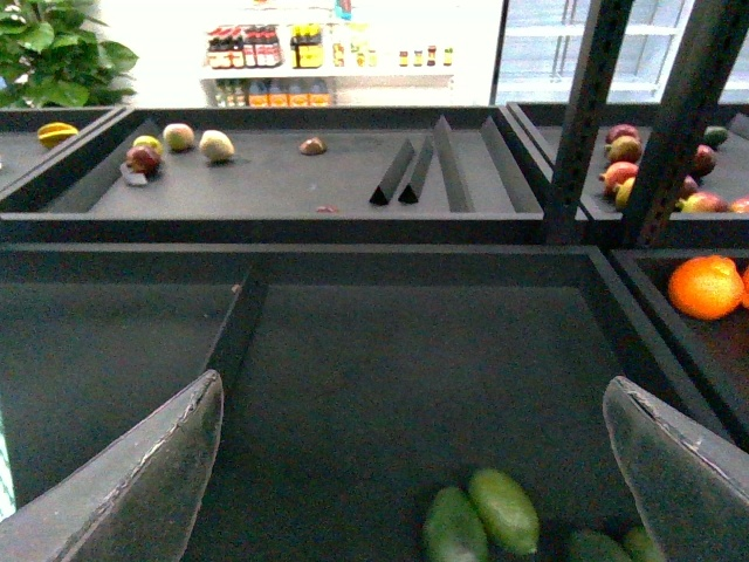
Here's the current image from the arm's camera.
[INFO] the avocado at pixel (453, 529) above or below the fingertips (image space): below
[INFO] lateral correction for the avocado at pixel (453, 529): right
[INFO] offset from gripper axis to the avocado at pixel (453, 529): right: 6.7cm, then down: 35.4cm
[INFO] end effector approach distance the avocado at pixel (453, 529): 19.2cm
